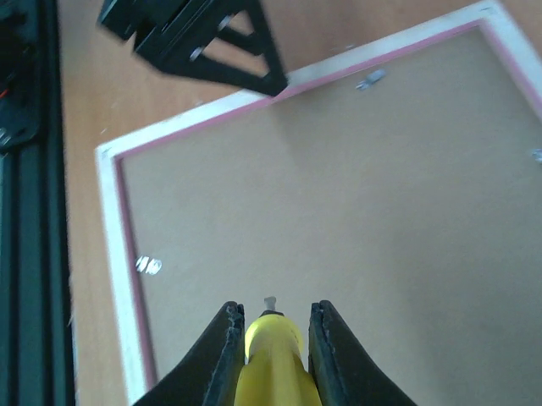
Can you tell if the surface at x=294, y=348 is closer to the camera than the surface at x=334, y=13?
yes
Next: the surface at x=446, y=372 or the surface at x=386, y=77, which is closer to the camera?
surface at x=446, y=372
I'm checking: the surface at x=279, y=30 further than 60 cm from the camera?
no
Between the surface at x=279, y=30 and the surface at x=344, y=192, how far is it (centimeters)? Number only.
16.6
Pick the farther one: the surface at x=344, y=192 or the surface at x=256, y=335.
surface at x=344, y=192
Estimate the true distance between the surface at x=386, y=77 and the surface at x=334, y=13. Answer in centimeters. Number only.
8.2
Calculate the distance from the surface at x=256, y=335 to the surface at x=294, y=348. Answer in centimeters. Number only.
1.3
